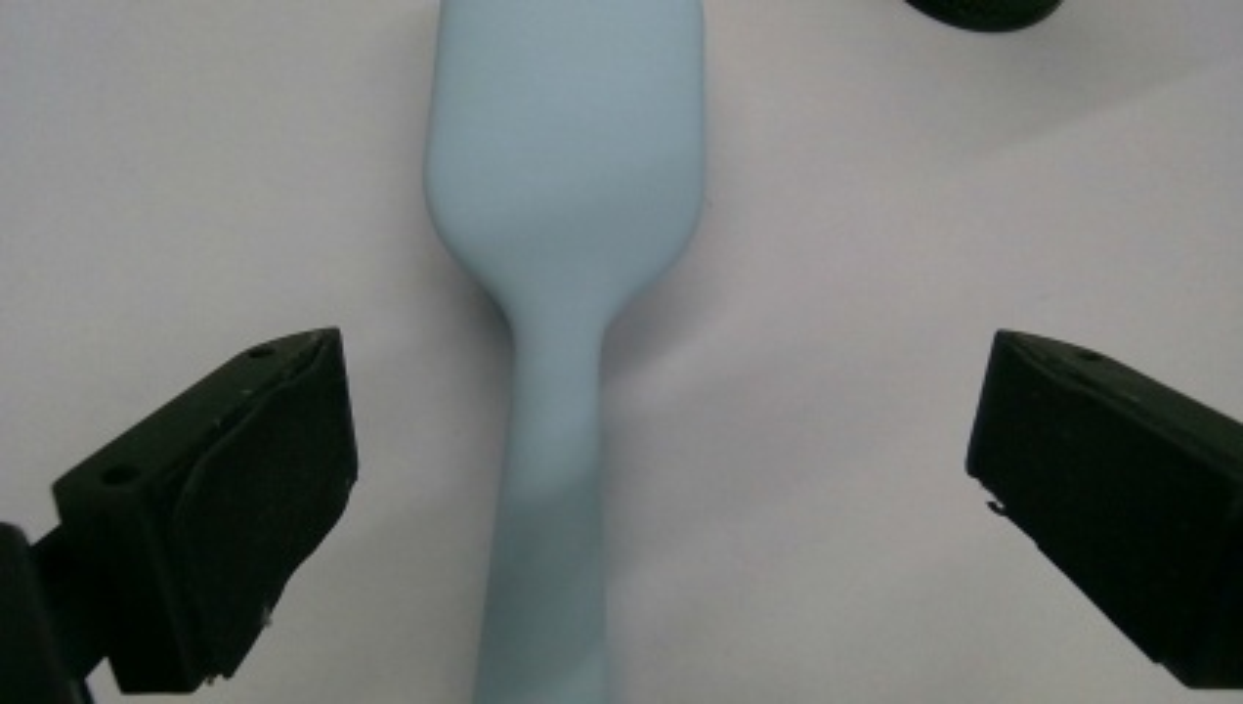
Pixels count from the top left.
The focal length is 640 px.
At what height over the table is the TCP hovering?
6.7 cm
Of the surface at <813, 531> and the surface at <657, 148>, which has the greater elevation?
the surface at <657, 148>
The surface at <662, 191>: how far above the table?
3.4 cm
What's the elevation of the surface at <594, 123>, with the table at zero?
3.8 cm
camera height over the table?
17.2 cm
